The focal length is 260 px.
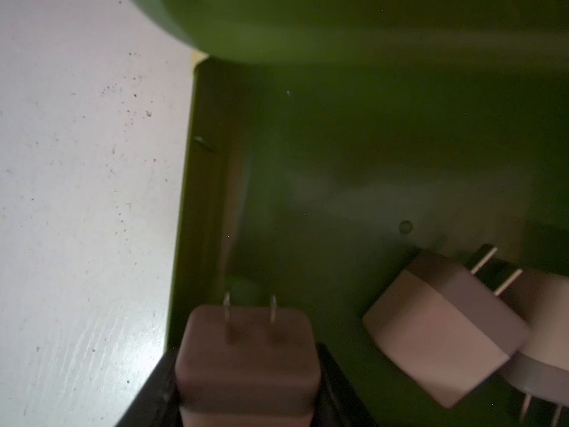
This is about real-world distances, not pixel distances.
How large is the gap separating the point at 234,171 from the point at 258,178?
13 millimetres

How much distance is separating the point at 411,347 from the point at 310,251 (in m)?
0.056

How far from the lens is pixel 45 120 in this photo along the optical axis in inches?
5.24

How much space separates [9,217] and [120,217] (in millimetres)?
70

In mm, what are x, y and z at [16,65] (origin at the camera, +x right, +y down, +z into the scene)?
(-157, -81, 132)

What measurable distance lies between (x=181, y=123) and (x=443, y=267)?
0.142 meters

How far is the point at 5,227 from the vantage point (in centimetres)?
13.4

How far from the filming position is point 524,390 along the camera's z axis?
11.4 cm

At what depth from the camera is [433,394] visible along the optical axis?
0.376 ft

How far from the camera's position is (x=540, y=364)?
0.112 meters

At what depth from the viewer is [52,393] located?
0.137 m

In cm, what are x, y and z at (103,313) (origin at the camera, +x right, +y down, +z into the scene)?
(-10.5, 5.4, 13.7)

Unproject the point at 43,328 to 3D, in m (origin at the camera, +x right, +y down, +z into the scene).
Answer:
(-0.143, 0.064, 0.136)

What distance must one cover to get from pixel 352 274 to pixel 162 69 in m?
0.145

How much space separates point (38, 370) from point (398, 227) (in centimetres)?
21.8

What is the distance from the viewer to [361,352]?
13.9cm

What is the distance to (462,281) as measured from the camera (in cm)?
11.2

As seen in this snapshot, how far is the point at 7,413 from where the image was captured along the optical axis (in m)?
0.136
